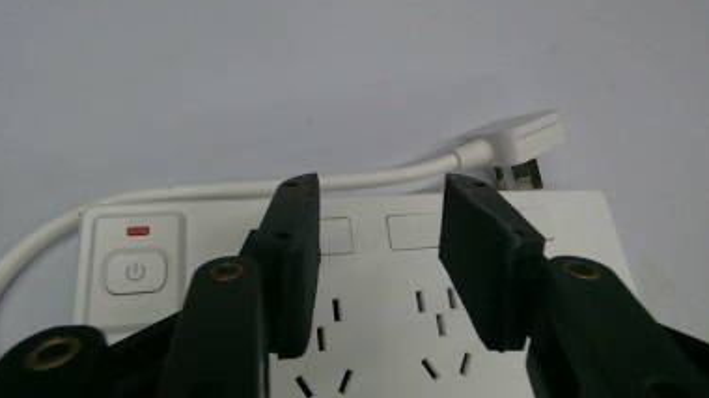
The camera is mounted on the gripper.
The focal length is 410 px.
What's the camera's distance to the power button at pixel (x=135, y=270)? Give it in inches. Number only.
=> 5
